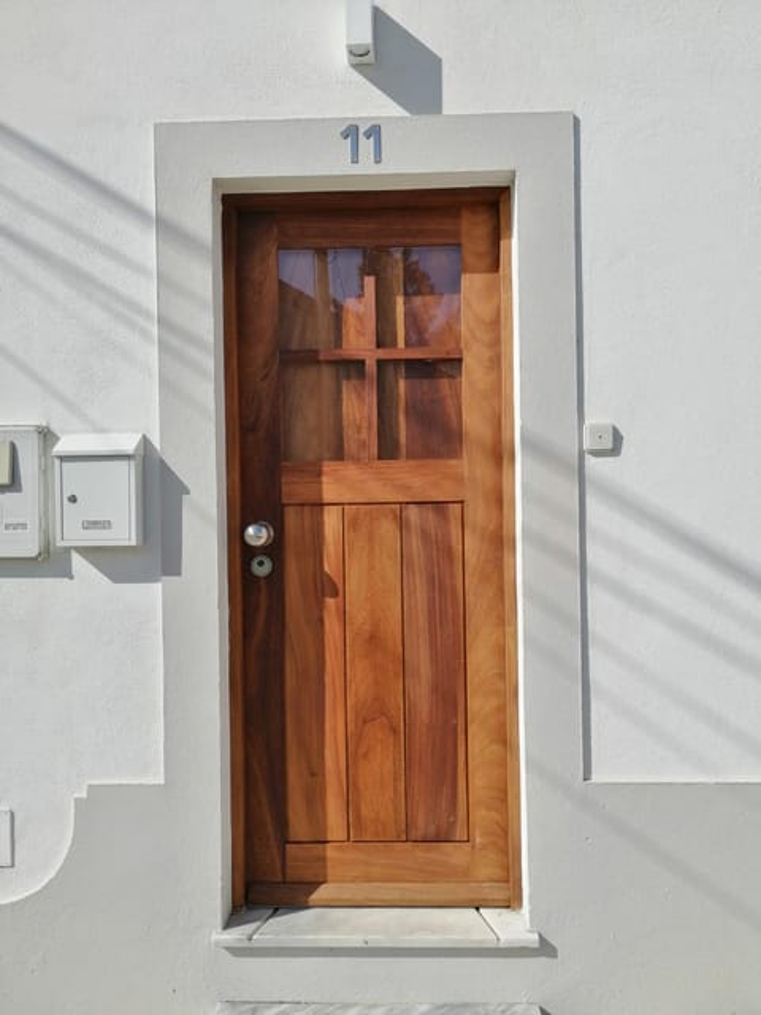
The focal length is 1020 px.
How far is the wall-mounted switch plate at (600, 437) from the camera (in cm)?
296.1
